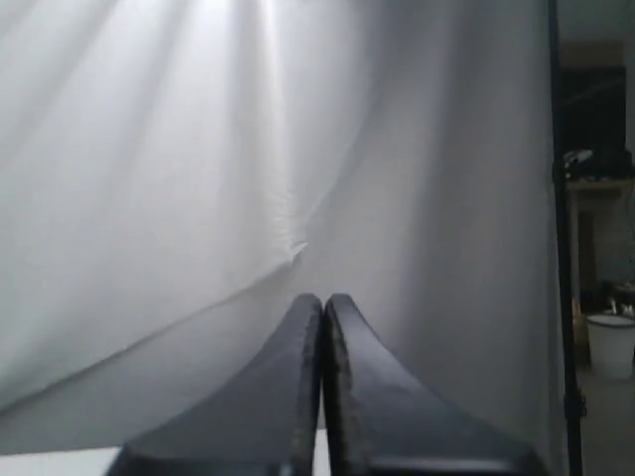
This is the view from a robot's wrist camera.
- camera depth of the pale cloth backdrop seen at column 198, row 149: 86 centimetres
- the point at column 166, row 42 observed depth: 85 centimetres
- Euclidean the pale cloth backdrop seen at column 198, row 149–the point at column 83, row 355: 42 centimetres
- camera-to-point at column 387, row 259 distance: 89 centimetres
- the point at column 498, row 57 camera depth: 89 centimetres
- camera depth of the point at column 470, row 393: 91 centimetres
- viewer distance to the point at column 501, row 198: 90 centimetres
